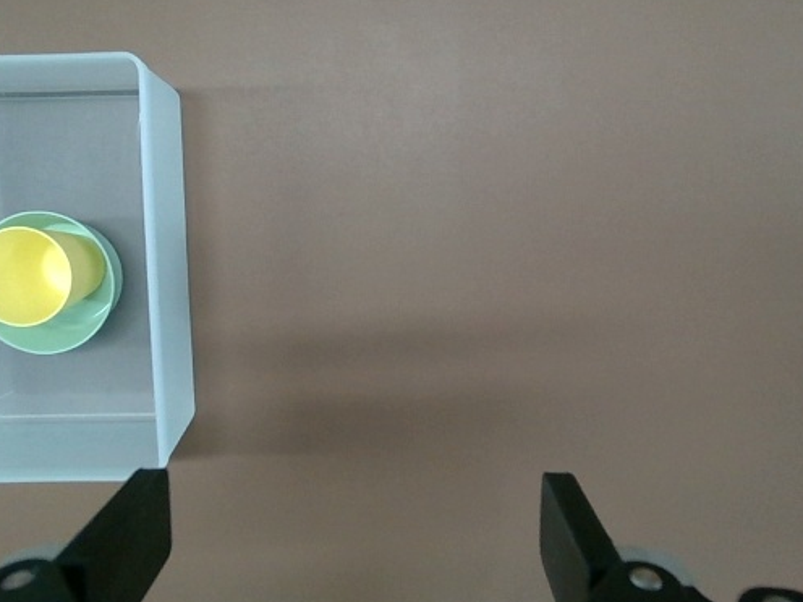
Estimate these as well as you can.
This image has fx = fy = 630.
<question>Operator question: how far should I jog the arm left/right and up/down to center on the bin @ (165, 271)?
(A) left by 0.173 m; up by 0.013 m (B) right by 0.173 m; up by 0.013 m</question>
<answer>A</answer>
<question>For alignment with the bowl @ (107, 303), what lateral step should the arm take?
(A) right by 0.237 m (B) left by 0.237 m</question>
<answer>B</answer>
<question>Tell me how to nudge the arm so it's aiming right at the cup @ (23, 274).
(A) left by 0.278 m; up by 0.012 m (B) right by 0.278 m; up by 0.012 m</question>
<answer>A</answer>
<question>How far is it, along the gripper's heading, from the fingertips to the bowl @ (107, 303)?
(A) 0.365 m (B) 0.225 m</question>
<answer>A</answer>
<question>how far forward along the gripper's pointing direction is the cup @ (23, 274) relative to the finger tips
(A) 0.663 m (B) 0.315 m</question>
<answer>B</answer>
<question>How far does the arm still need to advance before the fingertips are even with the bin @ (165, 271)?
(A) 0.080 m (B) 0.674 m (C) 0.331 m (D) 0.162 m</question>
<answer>C</answer>
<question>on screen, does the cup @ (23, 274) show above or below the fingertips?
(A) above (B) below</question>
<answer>A</answer>
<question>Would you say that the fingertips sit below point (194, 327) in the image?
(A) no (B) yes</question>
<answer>B</answer>
